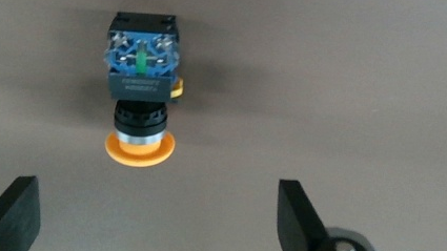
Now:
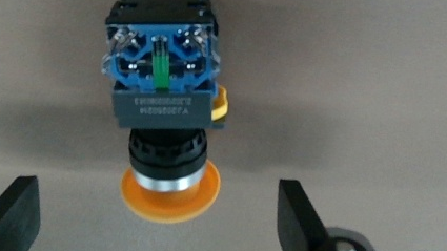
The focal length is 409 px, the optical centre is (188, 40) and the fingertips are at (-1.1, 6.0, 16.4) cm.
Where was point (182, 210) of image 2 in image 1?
[148, 158]
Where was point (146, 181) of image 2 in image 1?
[124, 137]
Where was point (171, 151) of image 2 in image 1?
[143, 116]
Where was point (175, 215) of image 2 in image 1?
[143, 162]
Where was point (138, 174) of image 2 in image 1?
[119, 132]
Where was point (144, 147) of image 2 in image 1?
[125, 113]
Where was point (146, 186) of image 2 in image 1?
[124, 140]
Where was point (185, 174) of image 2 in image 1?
[152, 134]
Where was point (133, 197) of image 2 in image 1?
[113, 149]
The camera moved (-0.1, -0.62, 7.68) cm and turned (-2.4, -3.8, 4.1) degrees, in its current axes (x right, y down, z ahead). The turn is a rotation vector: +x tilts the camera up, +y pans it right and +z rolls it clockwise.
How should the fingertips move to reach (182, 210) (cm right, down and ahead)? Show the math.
In image 1: (148, 158)
Lens distortion: small
Without the rotation = (148, 158) rotated by (2.4, 3.8, -4.1) degrees = (183, 141)
Shift in y = 141 − 210 = -69 px
Pixels from centre = 141 − 40 = 101 px
Depth = (focal length × move down − pixels from centre × move ahead) / shift = (409 × (-0.62) − 101 × 7.68) / (-69) = (-253.58 − 775.68) / (-69) = -1029.26 / (-69) = 14.9 cm
Right of the camera = (x − centre x) × depth / focal length = (182 − 188) × 14.9 / 409 = -0.2 cm
Down from the camera = (y − centre y) × depth / focal length = (210 − 40) × 14.9 / 409 = 6.2 cm
From the fingertips = (right, down, depth) − fingertips = (-0.2, 6.2, 14.9) − (-1.1, 6.0, 16.4) = (0.9, 0.2, -1.5) cm
Between the fingers? yes
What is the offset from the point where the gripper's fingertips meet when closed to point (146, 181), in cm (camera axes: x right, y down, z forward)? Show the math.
In image 1: (124, 137)
Lens distortion: small
Without the rotation = (124, 137) rotated by (2.4, 3.8, -4.1) degrees = (158, 122)
Shift in y = 122 − 181 = -59 px
Pixels from centre = 122 − 40 = 82 px
Depth = (focal length × move down − pixels from centre × move ahead) / shift = (409 × (-0.62) − 82 × 7.68) / (-59) = (-253.58 − 629.76) / (-59) = -883.34 / (-59) = 15.0 cm
Right of the camera = (x − centre x) × depth / focal length = (146 − 188) × 15.0 / 409 = -1.5 cm
Down from the camera = (y − centre y) × depth / focal length = (181 − 40) × 15.0 / 409 = 5.2 cm
From the fingertips = (right, down, depth) − fingertips = (-1.5, 5.2, 15.0) − (-1.1, 6.0, 16.4) = (-0.4, -0.8, -1.4) cm
Between the fingers? yes
